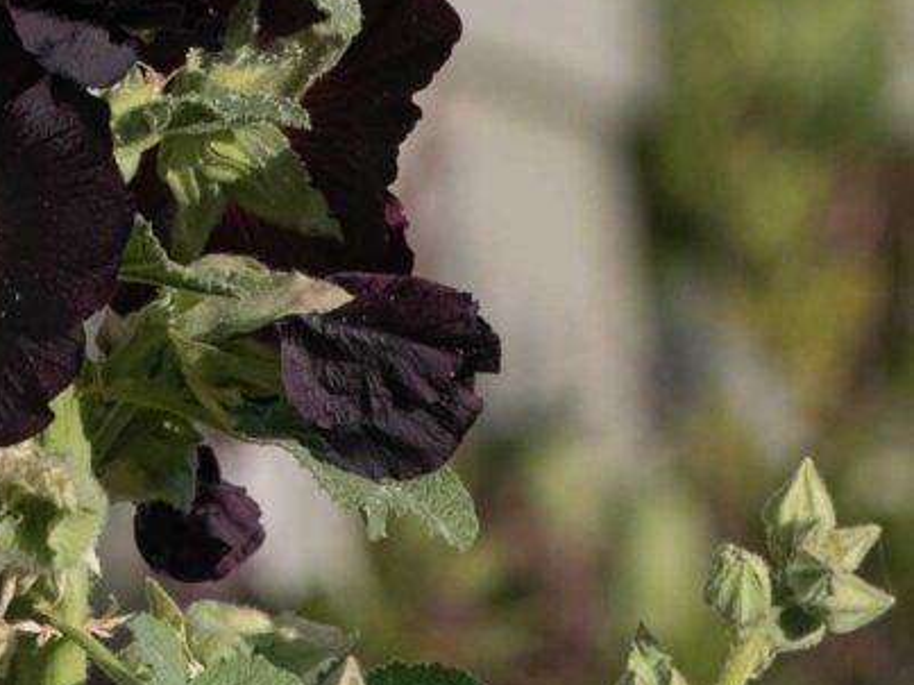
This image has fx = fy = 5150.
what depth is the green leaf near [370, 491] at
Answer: 87.2 centimeters.
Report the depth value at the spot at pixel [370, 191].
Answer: 89.9 centimeters.
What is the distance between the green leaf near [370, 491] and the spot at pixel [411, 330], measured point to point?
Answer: 2.8 centimeters.
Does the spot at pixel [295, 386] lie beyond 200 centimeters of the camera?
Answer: No.
